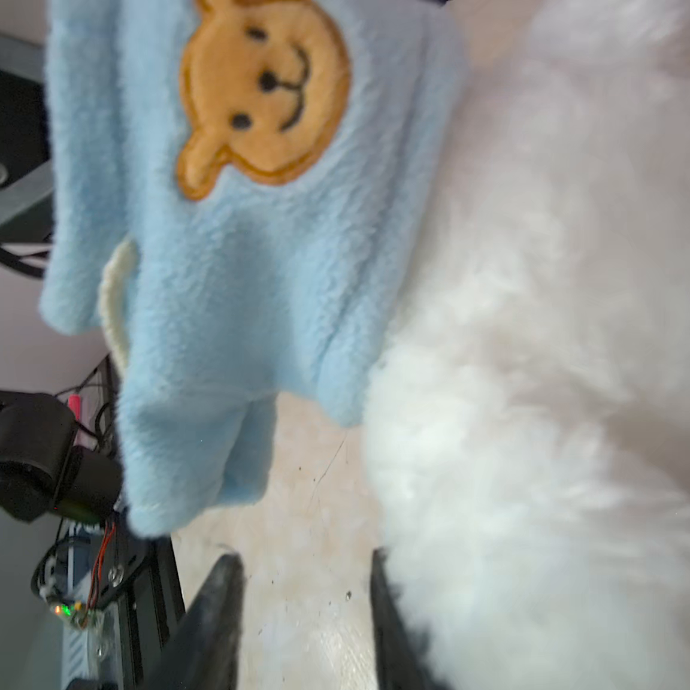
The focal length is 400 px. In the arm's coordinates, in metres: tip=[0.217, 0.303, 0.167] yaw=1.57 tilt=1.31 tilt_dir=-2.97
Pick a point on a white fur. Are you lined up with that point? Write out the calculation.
White fur: pixel (617, 373)
Going straight down, the gripper lands at: (487, 671)
Offset right in the image ~ 0.071 m
Offset up in the image ~ 0.006 m
Image right, in the arm's axes = (cos(yaw), sin(yaw)) = (cos(1.57), sin(1.57)) = (0.001, 1.000)
Image up, in the arm's axes = (-sin(yaw), cos(yaw)) = (-1.000, 0.001)
Move = offset right * image right + offset up * image up = 0.071 * (0.001, 1.000) + 0.006 * (-1.000, 0.001) = (-0.006, 0.071) m
Goal = tip + move = (0.217, 0.303) + (-0.006, 0.071) = (0.211, 0.374) m
Length of the move = sqrt((-0.006)**2 + 0.071**2) = 0.071 m
Lined up (within 0.02 m)? 0.071 >= 0.02, so no
